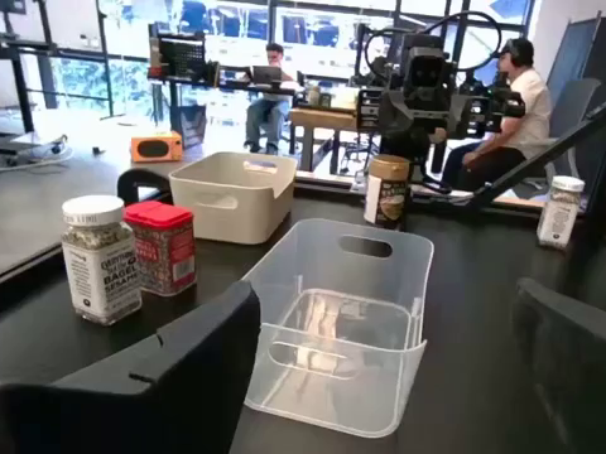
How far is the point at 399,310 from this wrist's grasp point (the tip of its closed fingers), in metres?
0.334

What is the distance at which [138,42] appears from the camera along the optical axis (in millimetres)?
3637

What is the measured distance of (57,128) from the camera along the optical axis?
159.39 inches

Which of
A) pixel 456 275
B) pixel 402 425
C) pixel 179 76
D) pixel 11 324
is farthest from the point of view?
pixel 179 76

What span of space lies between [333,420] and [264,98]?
3234 millimetres

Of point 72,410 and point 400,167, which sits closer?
point 72,410

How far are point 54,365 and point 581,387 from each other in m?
0.369

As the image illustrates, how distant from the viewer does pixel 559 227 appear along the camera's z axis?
0.628 m

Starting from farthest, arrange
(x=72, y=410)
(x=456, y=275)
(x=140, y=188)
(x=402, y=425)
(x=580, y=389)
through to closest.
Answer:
(x=140, y=188), (x=456, y=275), (x=402, y=425), (x=580, y=389), (x=72, y=410)

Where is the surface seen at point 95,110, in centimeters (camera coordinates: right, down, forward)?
(-189.6, -107.4, 397.4)

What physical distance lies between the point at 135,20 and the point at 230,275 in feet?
12.464

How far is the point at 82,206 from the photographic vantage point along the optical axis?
1.238ft

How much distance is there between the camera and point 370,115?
0.556 metres

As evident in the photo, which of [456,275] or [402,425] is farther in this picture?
[456,275]

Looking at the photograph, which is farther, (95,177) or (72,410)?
(95,177)

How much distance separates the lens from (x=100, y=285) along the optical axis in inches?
15.24

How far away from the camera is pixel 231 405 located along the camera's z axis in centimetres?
8.7

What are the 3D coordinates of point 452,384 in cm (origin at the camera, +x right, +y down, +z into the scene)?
(12.4, 13.1, 32.6)

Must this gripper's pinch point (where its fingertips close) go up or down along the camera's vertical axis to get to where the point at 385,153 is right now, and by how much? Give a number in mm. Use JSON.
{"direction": "up", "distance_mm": 146}

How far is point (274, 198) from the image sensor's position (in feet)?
1.865

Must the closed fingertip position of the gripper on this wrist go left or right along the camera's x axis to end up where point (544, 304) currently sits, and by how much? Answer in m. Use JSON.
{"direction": "right", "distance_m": 0.031}

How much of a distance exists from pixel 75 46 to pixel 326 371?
14.213ft

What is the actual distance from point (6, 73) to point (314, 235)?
4.540 m

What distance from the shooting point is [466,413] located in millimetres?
296

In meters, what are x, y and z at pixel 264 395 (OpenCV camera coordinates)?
(-0.028, 0.126, 0.308)

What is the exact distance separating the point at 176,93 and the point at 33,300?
119.15 inches

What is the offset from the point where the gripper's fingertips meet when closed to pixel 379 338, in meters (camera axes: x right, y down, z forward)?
(0.051, 0.086, 0.274)
